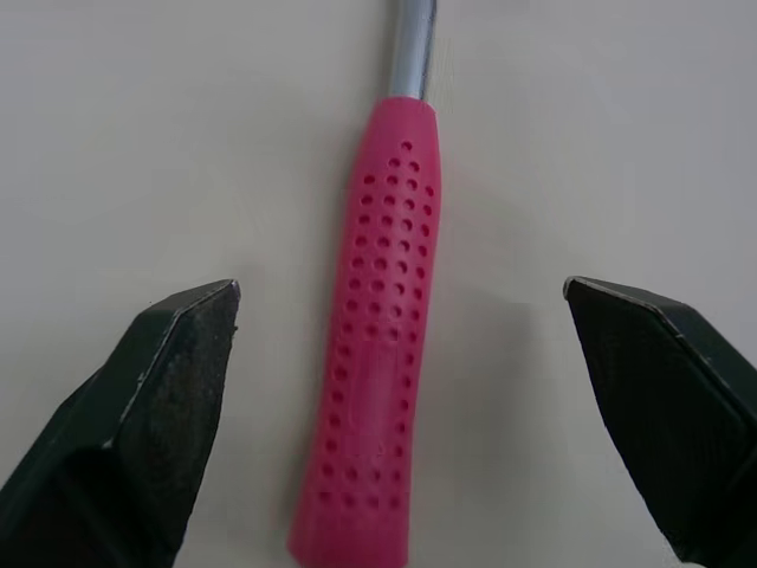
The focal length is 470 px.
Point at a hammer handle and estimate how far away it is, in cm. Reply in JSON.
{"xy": [380, 380], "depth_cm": 9.8}
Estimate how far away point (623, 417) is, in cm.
7.6
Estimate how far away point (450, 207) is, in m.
0.117
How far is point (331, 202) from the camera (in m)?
0.115
